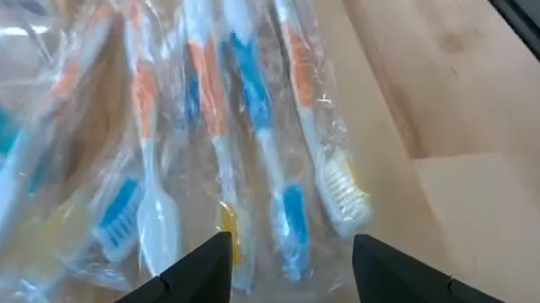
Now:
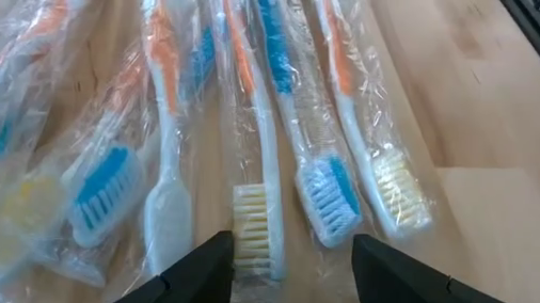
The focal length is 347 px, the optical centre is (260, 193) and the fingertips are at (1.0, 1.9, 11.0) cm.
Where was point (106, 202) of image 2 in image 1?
[125, 222]
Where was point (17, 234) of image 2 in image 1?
[56, 255]
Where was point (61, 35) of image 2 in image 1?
[73, 93]
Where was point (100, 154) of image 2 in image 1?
[117, 183]
